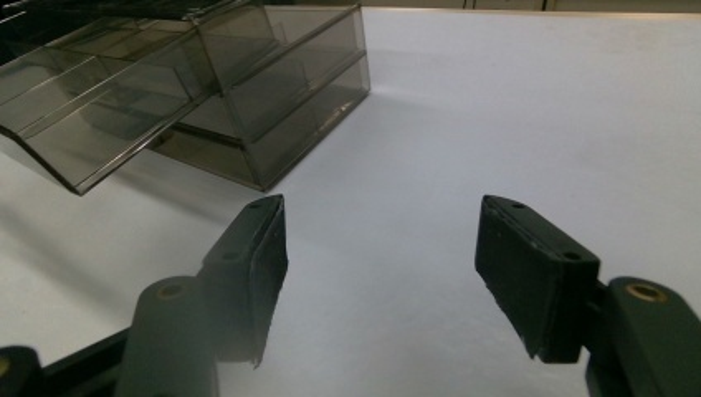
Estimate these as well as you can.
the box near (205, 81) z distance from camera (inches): 7
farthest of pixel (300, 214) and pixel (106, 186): pixel (106, 186)
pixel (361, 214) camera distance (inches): 8
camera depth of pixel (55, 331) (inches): 7
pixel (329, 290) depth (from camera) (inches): 7
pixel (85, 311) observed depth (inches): 7
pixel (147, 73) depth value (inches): 6
